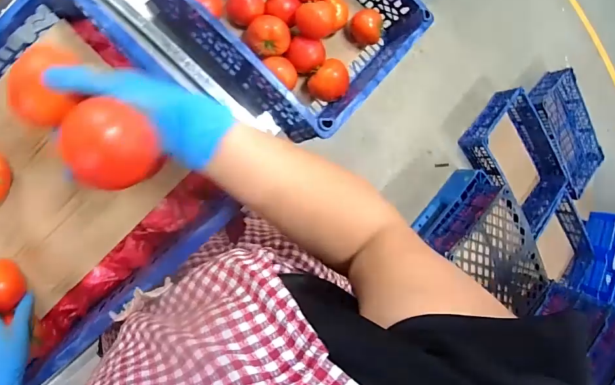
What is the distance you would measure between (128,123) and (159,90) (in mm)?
45

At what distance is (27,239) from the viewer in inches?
16.44

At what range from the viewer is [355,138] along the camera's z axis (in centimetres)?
150.3

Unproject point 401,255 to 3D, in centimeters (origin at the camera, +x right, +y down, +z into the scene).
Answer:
(7.0, 4.5, 28.8)

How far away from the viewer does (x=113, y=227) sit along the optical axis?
1.466 feet

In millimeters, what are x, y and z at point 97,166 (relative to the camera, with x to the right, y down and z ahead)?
(-146, -18, 254)

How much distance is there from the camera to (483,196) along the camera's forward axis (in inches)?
56.36

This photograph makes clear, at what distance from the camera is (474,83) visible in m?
1.615

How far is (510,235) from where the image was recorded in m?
1.315

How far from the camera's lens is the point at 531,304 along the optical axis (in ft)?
4.679

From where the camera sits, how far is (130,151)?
260mm

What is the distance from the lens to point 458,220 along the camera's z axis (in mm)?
1416

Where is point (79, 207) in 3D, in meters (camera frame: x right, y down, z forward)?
(-0.274, 0.020, 0.432)
